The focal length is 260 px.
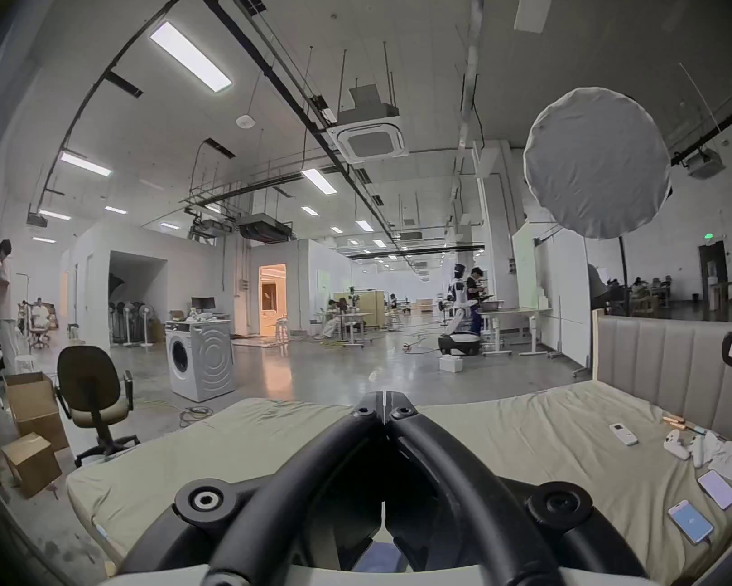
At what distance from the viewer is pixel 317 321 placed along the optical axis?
7.30 m

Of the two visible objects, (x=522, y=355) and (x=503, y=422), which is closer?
(x=503, y=422)

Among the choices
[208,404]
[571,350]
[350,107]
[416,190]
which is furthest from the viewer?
[416,190]

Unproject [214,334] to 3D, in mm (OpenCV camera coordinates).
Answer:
(-1627, 453, 2453)

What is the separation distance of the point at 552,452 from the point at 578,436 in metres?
0.14

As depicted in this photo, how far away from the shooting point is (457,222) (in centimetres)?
749.7

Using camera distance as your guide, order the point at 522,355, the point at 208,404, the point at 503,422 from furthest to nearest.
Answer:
the point at 522,355 → the point at 208,404 → the point at 503,422

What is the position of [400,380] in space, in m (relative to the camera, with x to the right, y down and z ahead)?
(0.426, 1.127, 3.173)

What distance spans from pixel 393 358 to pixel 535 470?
4.01 meters

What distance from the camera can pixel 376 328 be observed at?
7.62m

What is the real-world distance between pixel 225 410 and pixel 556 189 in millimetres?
2084

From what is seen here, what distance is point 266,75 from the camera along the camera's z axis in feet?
7.05

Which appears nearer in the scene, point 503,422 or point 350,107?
point 503,422

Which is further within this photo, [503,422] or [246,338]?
[246,338]

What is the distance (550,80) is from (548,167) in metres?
5.02

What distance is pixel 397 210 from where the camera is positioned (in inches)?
330.95

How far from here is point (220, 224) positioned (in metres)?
6.90

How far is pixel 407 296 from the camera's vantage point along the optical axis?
776.5 cm

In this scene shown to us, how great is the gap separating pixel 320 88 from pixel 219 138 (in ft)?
9.79

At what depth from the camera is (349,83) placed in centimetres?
396.0

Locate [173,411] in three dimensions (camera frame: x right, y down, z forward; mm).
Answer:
(-1848, 1138, 1862)

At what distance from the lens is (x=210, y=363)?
2.37 m

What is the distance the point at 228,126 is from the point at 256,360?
17.365 feet
